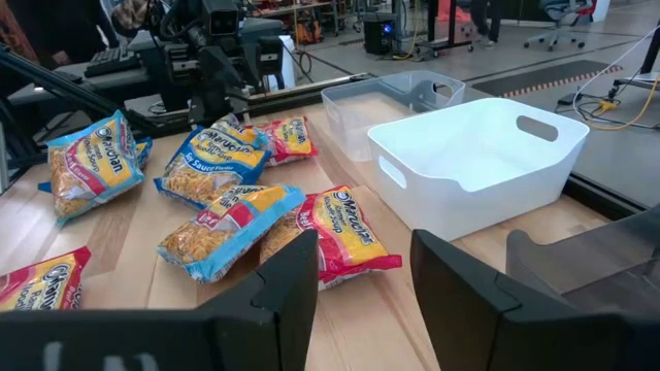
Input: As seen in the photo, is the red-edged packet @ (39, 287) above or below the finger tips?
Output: below
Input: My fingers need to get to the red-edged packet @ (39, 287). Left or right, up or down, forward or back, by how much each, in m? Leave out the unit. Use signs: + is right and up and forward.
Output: [-0.266, -0.126, +0.141]
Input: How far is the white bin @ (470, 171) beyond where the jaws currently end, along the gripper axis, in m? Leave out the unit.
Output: 0.316
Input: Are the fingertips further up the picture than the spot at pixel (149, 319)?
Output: yes
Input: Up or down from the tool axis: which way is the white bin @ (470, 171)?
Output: down
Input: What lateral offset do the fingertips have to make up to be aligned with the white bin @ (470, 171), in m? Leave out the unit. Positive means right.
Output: +0.167
